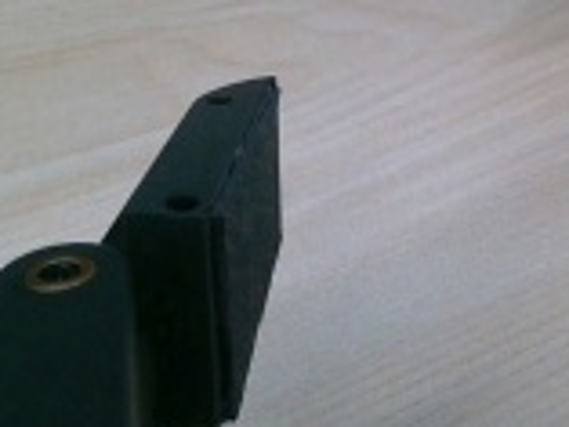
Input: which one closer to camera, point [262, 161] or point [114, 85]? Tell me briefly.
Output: The nearer to the camera, of point [262, 161] and point [114, 85], is point [262, 161].
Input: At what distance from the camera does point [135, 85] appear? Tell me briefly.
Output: Looking through the camera, point [135, 85] is about 189 mm away.
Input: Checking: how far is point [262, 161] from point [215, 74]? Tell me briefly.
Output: As the crow flies, point [262, 161] to point [215, 74] is 94 mm.
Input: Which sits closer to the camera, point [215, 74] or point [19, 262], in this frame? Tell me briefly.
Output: Looking at point [215, 74] and point [19, 262], the camera sits closer to point [19, 262].
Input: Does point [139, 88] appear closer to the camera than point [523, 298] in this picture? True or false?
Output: false
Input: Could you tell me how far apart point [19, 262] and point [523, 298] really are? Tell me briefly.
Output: The distance separating point [19, 262] and point [523, 298] is roughly 110 mm.
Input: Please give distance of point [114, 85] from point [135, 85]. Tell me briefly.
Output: Between point [114, 85] and point [135, 85], the distance is 5 mm.
